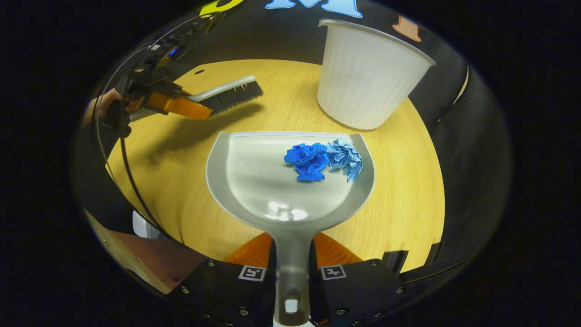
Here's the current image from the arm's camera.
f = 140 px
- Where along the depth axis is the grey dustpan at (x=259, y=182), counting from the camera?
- 172 millimeters
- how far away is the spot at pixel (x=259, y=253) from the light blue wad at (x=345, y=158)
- 156 millimeters
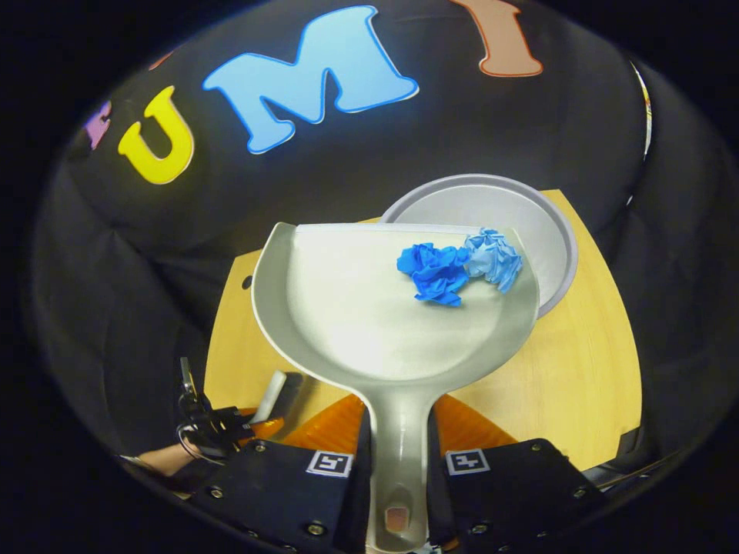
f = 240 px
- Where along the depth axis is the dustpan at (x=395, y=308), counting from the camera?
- 168 millimeters
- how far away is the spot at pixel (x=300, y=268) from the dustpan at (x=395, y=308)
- 87 millimeters
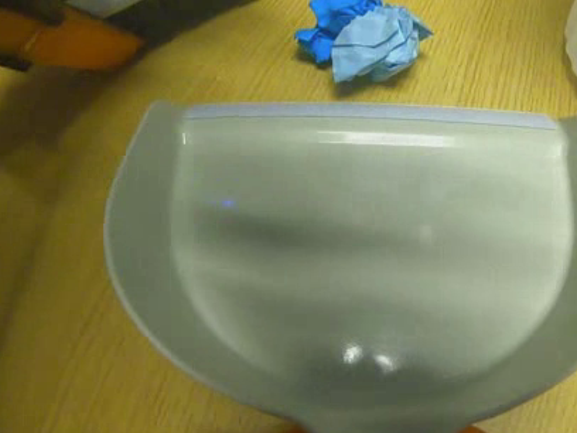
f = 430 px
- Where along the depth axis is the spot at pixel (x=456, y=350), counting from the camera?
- 143 millimeters
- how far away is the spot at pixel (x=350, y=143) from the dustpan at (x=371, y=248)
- 53 millimeters
